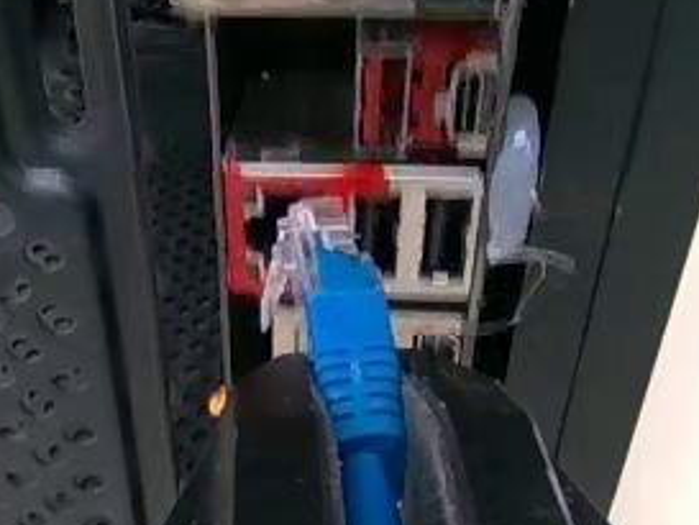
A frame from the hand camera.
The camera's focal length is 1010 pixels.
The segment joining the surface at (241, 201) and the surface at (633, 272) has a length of 0.05m.
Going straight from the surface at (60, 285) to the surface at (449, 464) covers 0.08m.
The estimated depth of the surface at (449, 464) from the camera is 0.07m.
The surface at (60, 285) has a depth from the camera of 0.13m.
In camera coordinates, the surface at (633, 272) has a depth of 0.14m.
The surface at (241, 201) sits 0.13m from the camera.
